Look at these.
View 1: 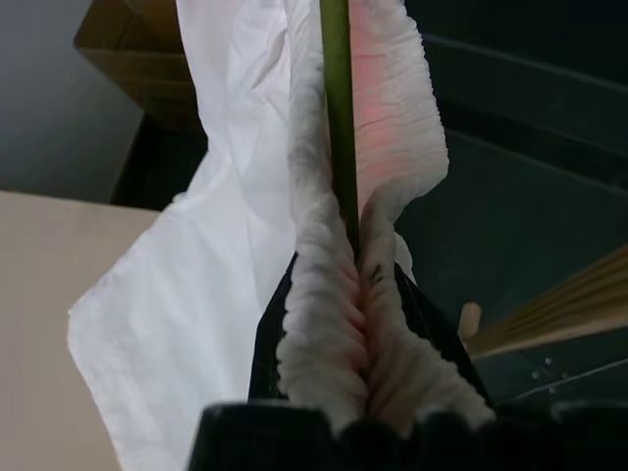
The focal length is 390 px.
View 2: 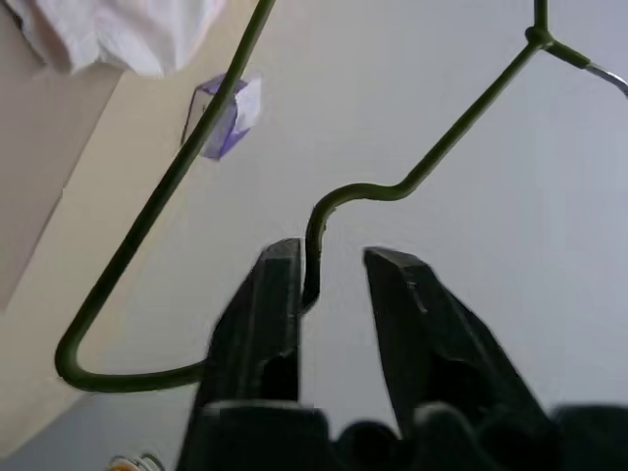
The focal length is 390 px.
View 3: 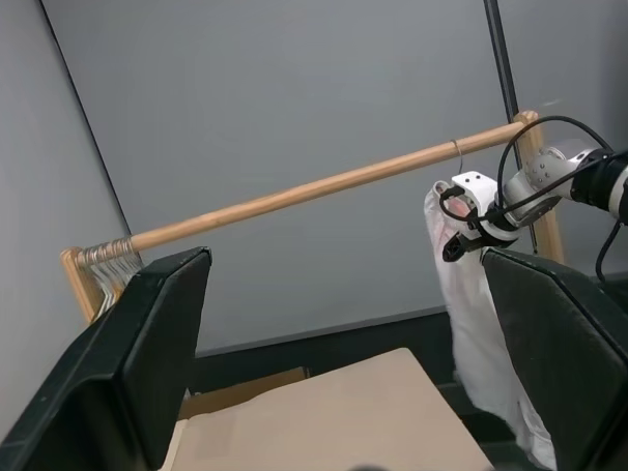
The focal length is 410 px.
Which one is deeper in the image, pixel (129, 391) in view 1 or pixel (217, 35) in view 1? Comparing pixel (217, 35) in view 1 with pixel (129, 391) in view 1, the object at greater depth is pixel (129, 391) in view 1.
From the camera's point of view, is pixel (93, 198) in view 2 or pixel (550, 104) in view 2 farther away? As for pixel (550, 104) in view 2 and pixel (93, 198) in view 2, the farther away is pixel (550, 104) in view 2.
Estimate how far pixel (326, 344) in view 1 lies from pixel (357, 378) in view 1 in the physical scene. Straight-line distance, pixel (357, 378) in view 1 to pixel (326, 344) in view 1: 1.0 centimetres.
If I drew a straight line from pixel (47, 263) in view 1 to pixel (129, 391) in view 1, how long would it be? distance from pixel (47, 263) in view 1 to pixel (129, 391) in view 1 is roughly 15.0 centimetres
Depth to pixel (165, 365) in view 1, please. Pixel (165, 365) in view 1 is at a depth of 26.6 centimetres.
